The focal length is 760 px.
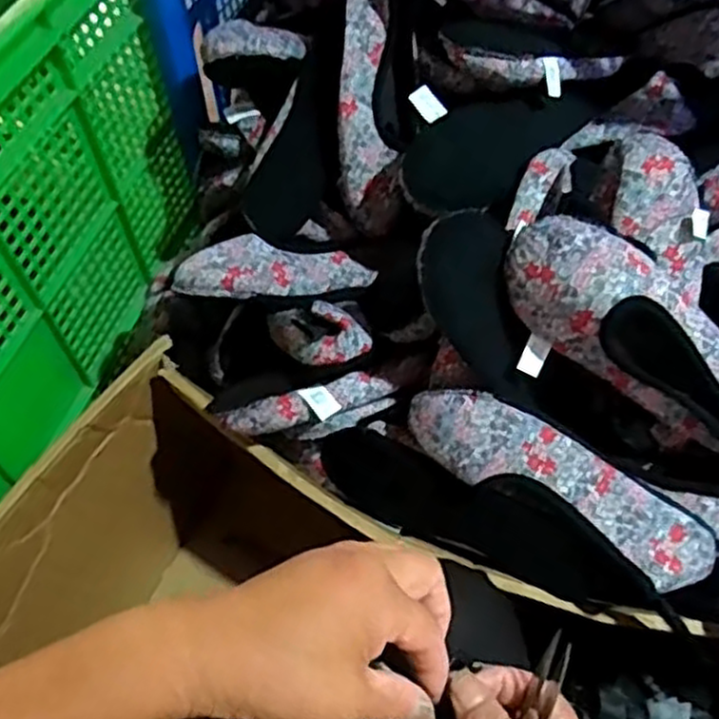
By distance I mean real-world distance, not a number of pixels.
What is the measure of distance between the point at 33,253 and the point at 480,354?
0.453 metres

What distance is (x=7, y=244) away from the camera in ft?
2.330

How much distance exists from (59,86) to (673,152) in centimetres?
55.1

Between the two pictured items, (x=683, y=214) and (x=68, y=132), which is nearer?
(x=683, y=214)

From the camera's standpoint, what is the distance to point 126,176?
2.848 feet

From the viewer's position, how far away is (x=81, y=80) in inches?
29.53

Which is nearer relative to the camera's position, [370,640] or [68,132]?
[370,640]

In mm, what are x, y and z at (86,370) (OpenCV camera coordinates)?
(-312, 13, 878)

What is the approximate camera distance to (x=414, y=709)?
35.5cm

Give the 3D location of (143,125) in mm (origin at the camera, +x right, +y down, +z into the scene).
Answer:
(-246, -267, 882)

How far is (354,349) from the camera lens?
61.5cm

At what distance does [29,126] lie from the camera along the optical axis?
0.700 meters

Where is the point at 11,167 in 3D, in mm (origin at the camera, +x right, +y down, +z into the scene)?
(-311, -171, 695)

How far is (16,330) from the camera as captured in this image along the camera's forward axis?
74.6 centimetres

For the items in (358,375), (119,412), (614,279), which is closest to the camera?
(614,279)

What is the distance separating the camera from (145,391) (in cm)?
74.5

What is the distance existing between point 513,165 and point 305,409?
0.903 ft

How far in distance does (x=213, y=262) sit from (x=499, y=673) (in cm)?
44.8

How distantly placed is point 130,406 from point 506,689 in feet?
1.588

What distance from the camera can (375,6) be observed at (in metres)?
0.703

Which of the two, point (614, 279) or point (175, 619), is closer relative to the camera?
point (175, 619)

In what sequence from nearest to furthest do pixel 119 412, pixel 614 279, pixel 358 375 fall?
pixel 614 279, pixel 358 375, pixel 119 412

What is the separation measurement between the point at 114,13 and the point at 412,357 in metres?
0.462
